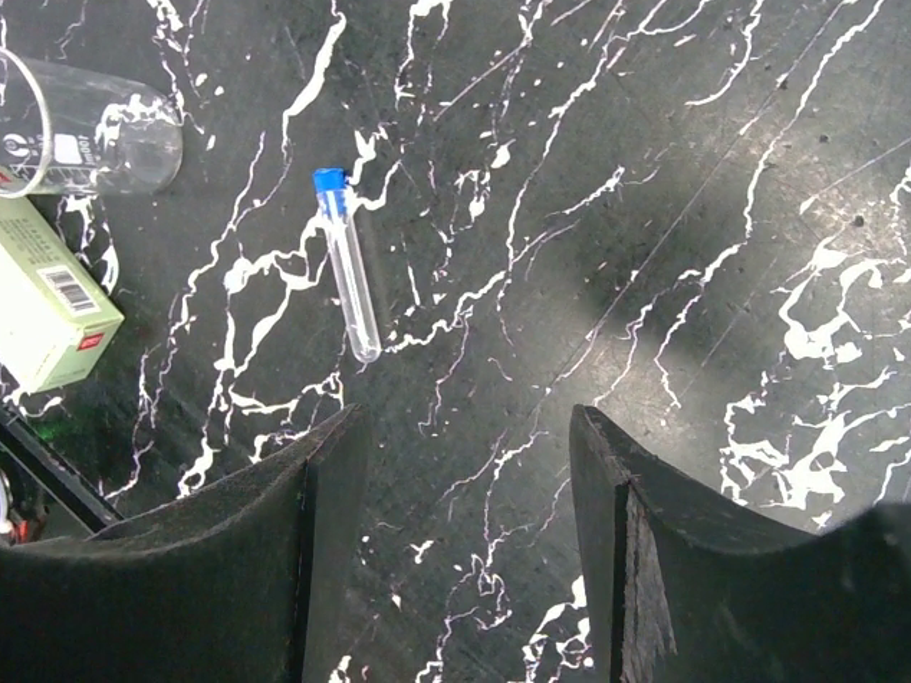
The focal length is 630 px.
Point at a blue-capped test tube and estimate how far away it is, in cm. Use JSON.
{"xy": [331, 176], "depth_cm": 26.5}
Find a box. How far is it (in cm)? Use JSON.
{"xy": [43, 317], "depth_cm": 31.4}
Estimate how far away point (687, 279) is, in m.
0.231
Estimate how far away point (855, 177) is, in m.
0.205
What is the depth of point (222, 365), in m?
0.321
